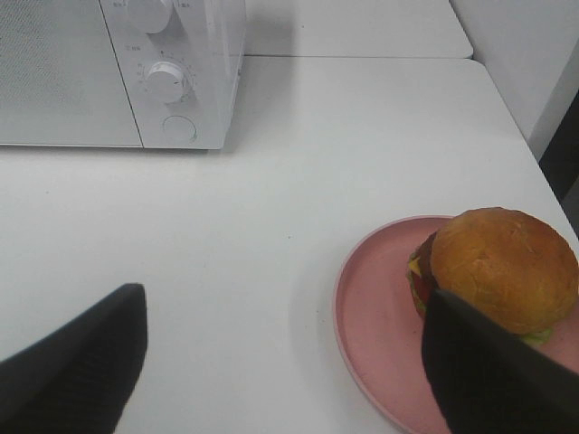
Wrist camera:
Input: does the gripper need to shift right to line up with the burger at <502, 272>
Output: Yes
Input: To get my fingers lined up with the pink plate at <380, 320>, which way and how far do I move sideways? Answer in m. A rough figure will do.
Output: Just about 0.08 m to the right.
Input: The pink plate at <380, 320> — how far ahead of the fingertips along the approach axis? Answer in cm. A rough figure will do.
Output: I'd say 20 cm.
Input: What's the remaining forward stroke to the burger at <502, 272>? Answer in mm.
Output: 161 mm or so.
